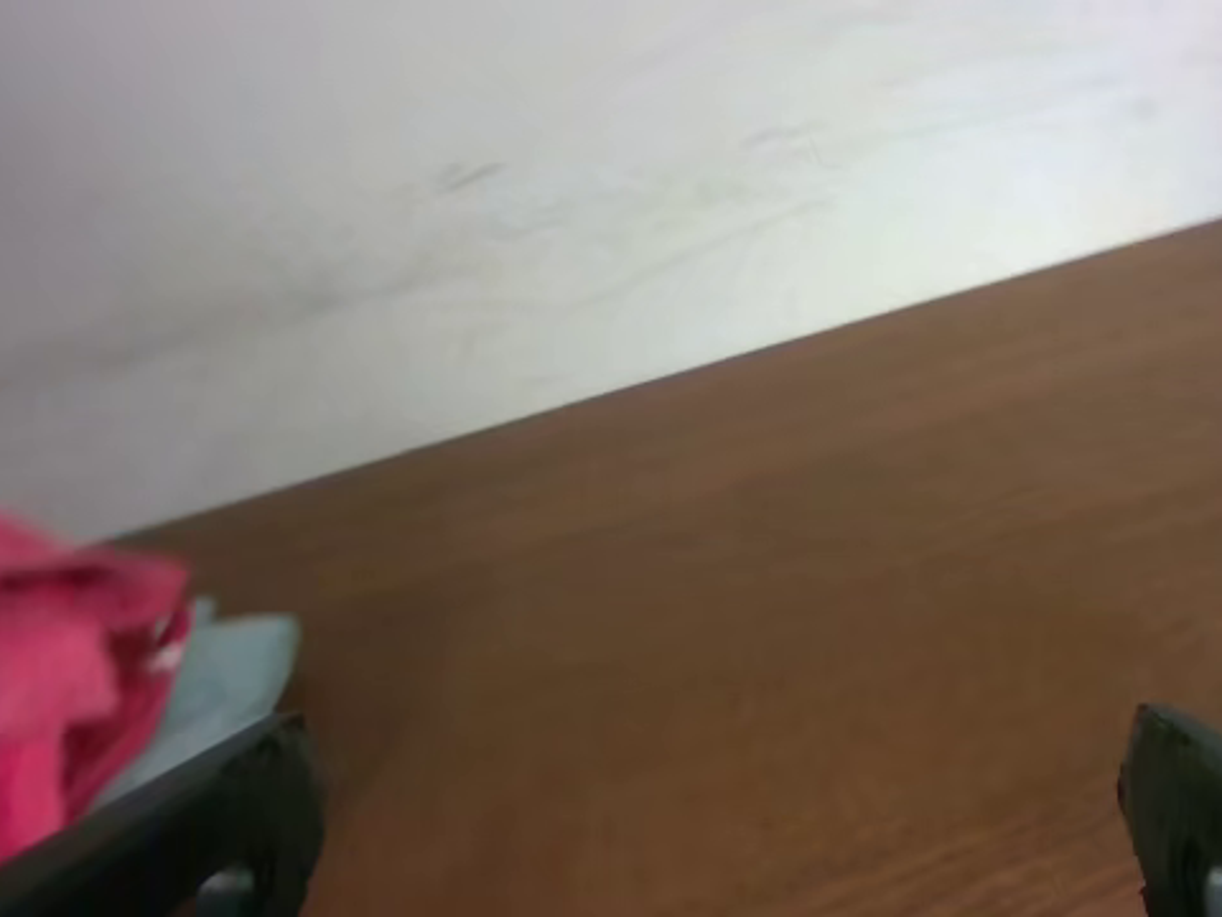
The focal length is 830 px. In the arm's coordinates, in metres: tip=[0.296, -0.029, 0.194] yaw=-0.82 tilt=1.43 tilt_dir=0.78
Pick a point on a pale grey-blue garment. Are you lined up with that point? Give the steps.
Pale grey-blue garment: pixel (235, 666)
Where the gripper would land if lowered straight down: below the image
Gap right in the image ≈ -0.269 m
Gap up in the image ≈ 0.199 m
Image right, in the arm's axes = (cos(yaw), sin(yaw)) = (cos(-0.82), sin(-0.82)) = (0.682, -0.731)
Image up, in the arm's axes = (-sin(yaw), cos(yaw)) = (0.731, 0.682)
Move = gap right × image right + gap up × image up = -0.269 × (0.682, -0.731) + 0.199 × (0.731, 0.682) = (-0.038, 0.332) m
New position = tip + move = (0.296, -0.029) + (-0.038, 0.332) = (0.258, 0.303) m
Distance to move = √((-0.038)² + 0.332²) = 0.334 m
Lined up (within 0.02 m)? 0.334 ≥ 0.02, so no
